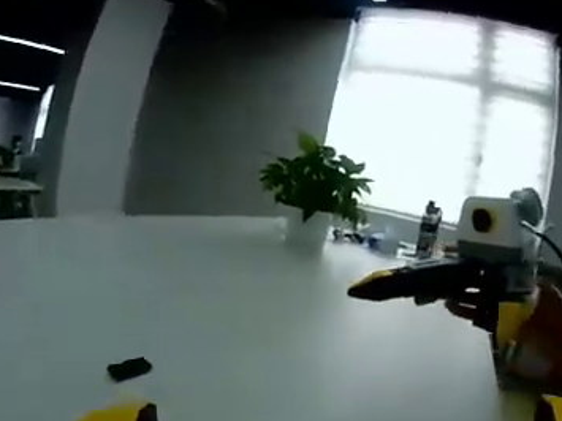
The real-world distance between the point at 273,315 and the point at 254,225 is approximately 97.5 cm.
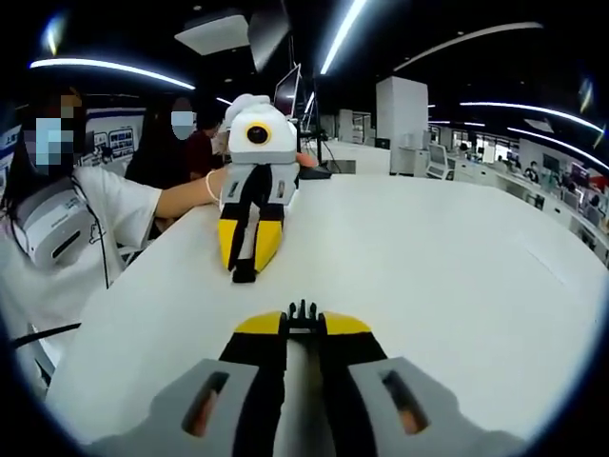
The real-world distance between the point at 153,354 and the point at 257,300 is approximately 9.6 cm.
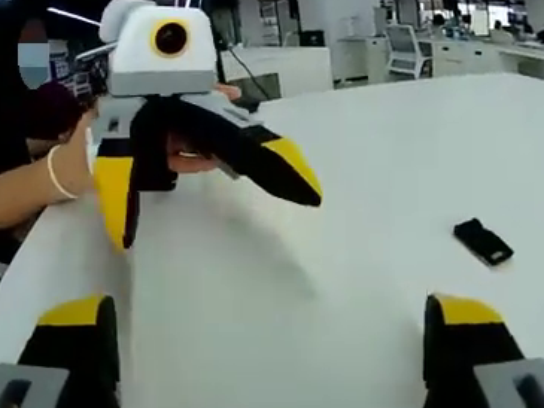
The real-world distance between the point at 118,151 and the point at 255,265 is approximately 10.0 cm.
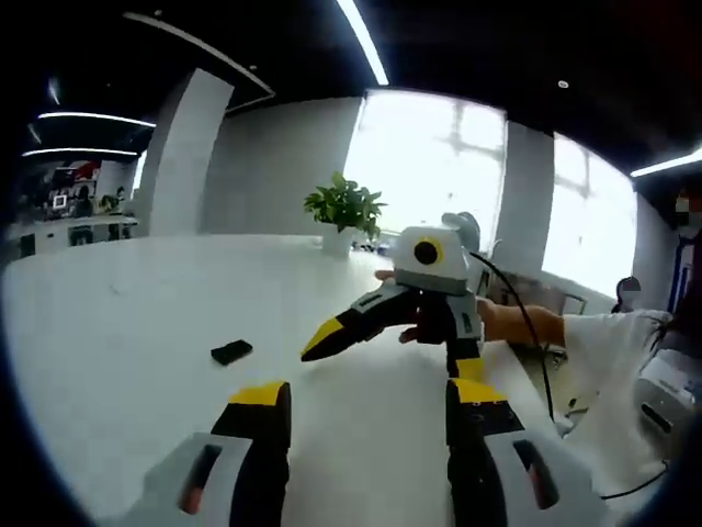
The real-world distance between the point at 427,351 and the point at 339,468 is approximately 20.5 cm.
